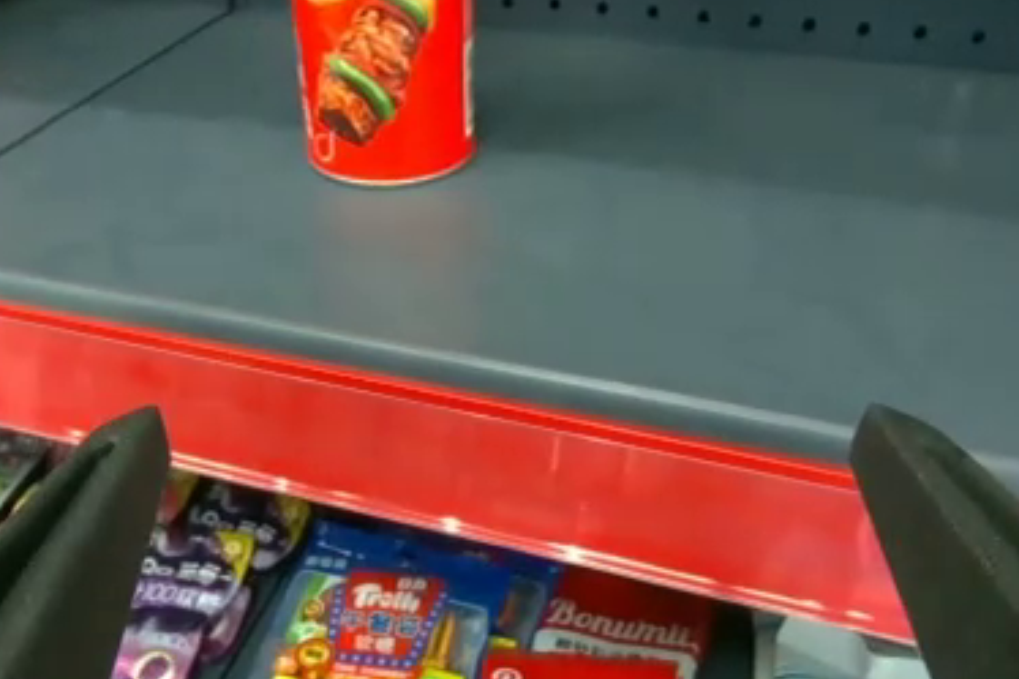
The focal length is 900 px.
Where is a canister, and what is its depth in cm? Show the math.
Location: (382, 80)
Endpoints: (301, 81), (469, 81)
Span in pixels = 469 - 301 = 168 px
True span ≈ 5.9 cm
Depth = focal length × true span / span in pixels = 900 × 5.9 / 168 = 31.6 cm
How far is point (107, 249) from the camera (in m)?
0.29
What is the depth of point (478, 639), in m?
0.65
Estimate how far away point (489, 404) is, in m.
0.24
